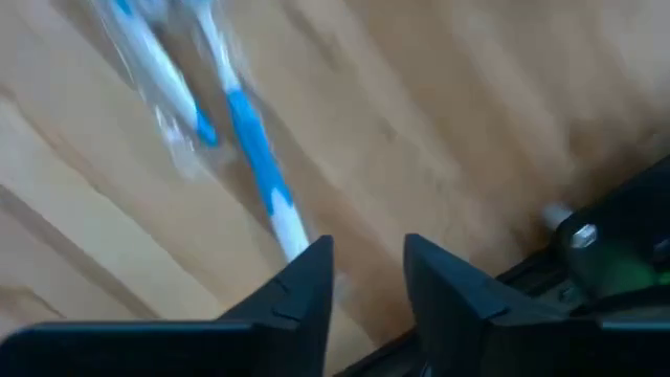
TCP move to the blue-handled toothbrush at column 251, row 157 (L/R, U/D, F/B): 5.3 cm to the left; 1.3 cm up; 6.0 cm forward
